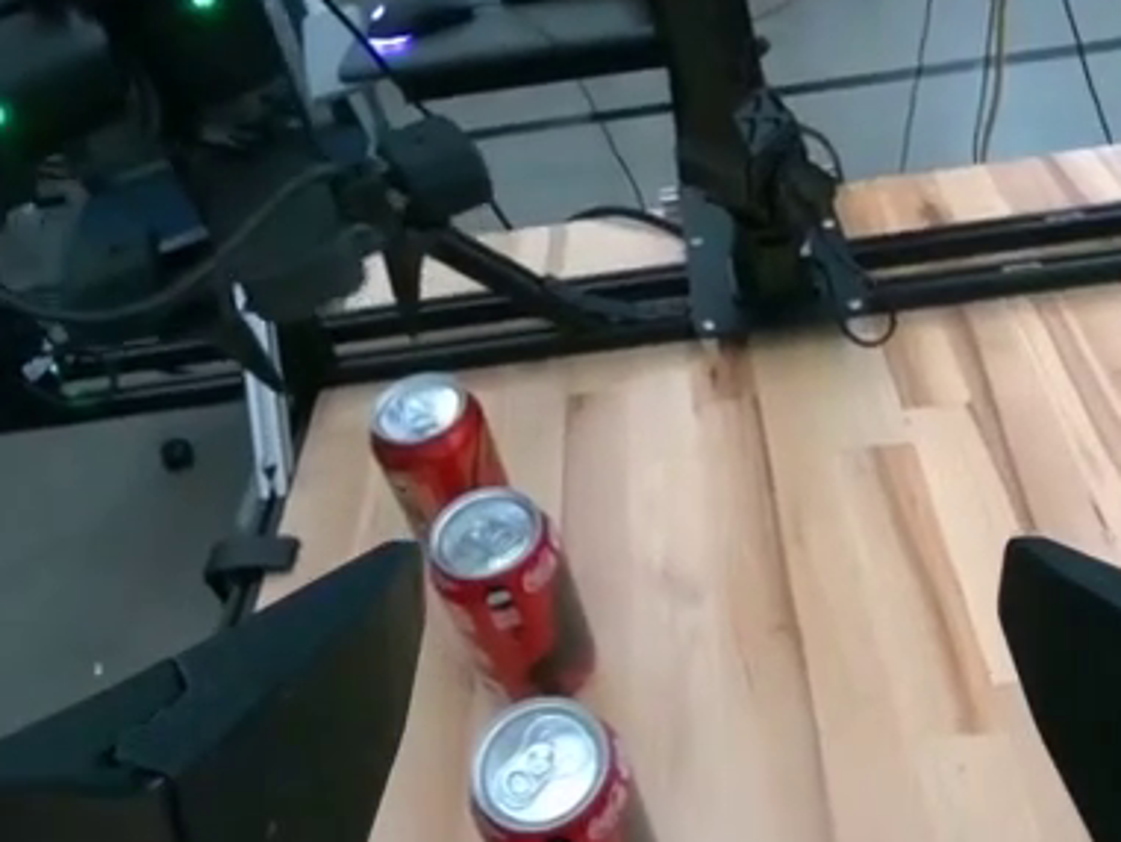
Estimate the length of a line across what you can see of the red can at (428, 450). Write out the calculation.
True size ≈ 6.2 cm
Opposite edges: (384, 473), (486, 421)
Size in pixels = √((486 − 384)² + (473 − 421)²) = 114 px
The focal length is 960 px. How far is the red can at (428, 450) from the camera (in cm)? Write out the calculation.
Depth = focal length × true size ÷ size in pixels = 960 × 6.2 ÷ 114 = 52.2 cm
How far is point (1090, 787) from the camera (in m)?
0.090
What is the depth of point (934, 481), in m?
0.594
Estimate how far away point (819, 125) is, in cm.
260.0
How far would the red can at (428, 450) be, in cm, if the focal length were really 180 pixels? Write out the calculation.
Depth = focal length × true size ÷ size in pixels = 180 × 6.2 ÷ 114 = 9.8 cm
